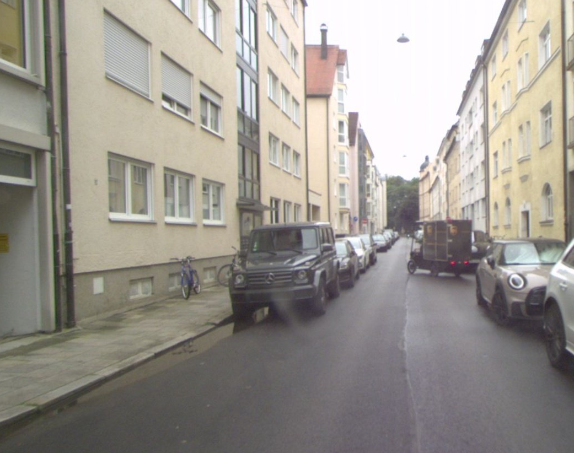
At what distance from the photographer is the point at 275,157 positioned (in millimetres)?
23686

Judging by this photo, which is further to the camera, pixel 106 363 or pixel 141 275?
pixel 141 275

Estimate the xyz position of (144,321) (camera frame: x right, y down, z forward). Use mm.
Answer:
(-2659, 1918, 10863)

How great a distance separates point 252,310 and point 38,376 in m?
3.68

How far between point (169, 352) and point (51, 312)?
2018mm

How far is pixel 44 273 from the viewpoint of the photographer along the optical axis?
28.9ft

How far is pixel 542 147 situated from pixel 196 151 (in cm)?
1431

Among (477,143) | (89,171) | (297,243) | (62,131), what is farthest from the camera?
(477,143)

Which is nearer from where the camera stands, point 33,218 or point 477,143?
point 33,218

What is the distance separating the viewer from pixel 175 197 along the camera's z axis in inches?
540

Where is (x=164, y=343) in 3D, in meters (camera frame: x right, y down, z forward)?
(-1.89, 1.96, 8.99)

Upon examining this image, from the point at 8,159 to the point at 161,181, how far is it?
4.44 m

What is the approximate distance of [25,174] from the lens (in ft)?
28.8

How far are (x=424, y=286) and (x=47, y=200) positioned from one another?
9714 mm

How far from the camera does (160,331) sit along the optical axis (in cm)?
994

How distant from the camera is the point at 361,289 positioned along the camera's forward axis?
1505 centimetres

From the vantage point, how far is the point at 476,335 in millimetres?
7474

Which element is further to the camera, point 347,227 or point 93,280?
point 347,227

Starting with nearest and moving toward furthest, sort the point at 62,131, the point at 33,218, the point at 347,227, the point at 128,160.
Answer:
the point at 33,218
the point at 62,131
the point at 128,160
the point at 347,227

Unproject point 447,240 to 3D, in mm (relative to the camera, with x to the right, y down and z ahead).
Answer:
(5414, 467, 15955)

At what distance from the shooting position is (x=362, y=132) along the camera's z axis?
202 ft

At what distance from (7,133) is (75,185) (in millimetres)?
1590

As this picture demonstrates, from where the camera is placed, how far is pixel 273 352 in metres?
7.68
